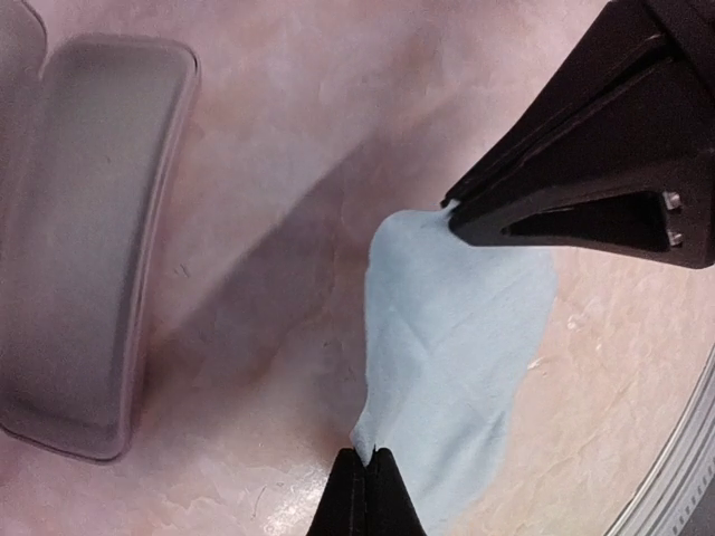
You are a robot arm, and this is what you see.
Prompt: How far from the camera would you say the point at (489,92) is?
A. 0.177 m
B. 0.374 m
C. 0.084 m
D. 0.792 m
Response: A

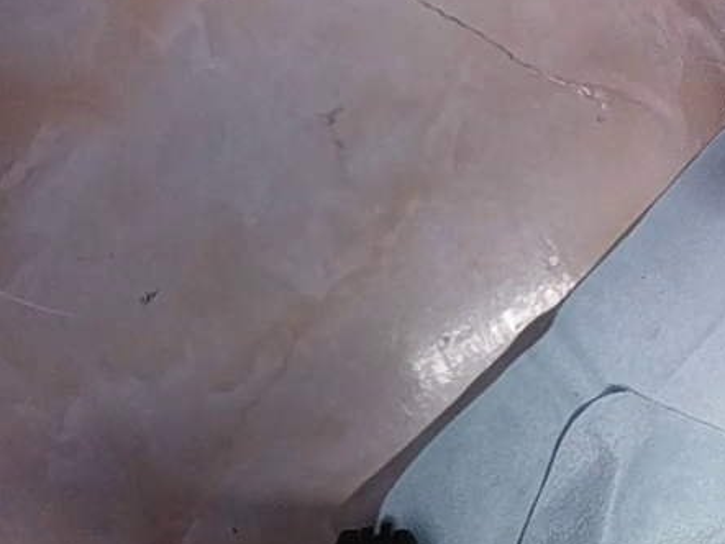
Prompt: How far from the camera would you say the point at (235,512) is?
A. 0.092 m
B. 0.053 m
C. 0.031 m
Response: A

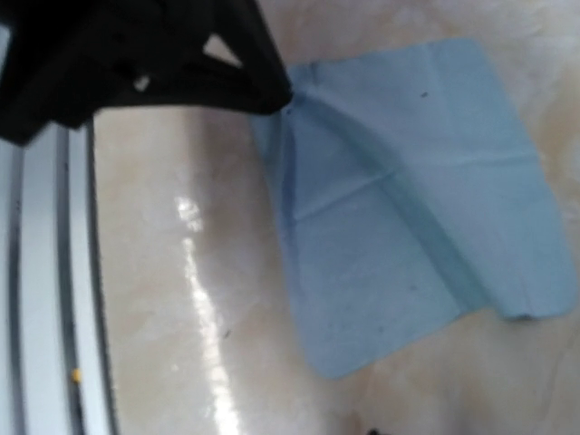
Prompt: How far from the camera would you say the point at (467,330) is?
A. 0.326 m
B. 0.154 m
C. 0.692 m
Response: B

